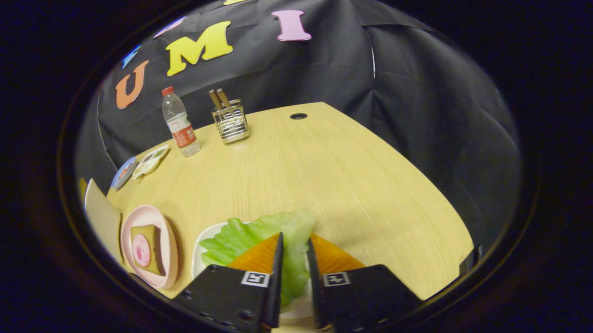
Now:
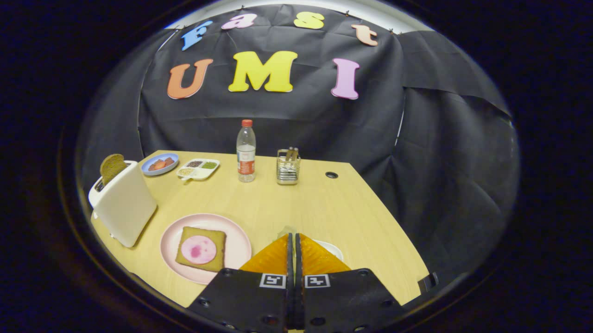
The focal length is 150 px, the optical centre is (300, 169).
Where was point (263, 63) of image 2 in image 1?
[195, 40]
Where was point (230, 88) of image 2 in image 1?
[169, 73]
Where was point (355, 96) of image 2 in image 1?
[307, 37]
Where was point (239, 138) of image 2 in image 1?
[164, 111]
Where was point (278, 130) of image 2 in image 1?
[229, 91]
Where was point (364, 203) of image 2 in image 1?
[350, 141]
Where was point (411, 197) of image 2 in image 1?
[412, 135]
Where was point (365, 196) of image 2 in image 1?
[350, 133]
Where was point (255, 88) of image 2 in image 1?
[193, 62]
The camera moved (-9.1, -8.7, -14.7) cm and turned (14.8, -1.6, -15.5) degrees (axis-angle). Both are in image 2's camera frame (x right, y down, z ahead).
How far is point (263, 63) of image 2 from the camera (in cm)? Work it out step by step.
Same point in image 1: (195, 40)
Lens distortion: too large to triangulate
Depth ~ 58.7 cm
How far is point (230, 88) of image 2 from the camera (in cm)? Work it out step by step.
Same point in image 1: (169, 73)
Lens distortion: too large to triangulate
Depth ~ 63.1 cm
